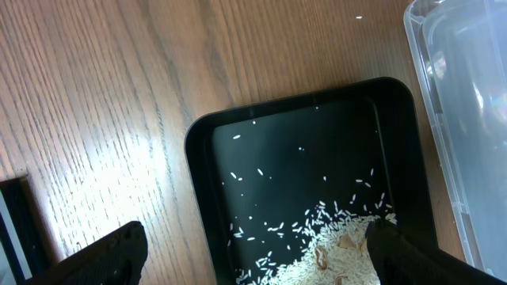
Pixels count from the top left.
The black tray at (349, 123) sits seven inches from the gripper's fingertips.
